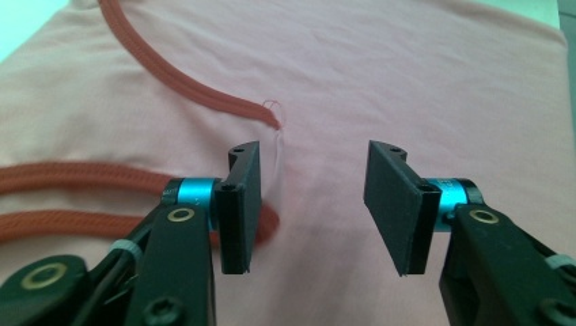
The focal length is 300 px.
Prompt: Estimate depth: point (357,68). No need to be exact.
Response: The camera is 18 cm from point (357,68).

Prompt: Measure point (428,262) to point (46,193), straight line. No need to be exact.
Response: Somewhere around 16 cm.

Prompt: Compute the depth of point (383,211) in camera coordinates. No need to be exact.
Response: Maybe 10 cm.

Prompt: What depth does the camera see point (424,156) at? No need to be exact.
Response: That's 16 cm.

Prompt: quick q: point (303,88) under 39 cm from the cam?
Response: yes

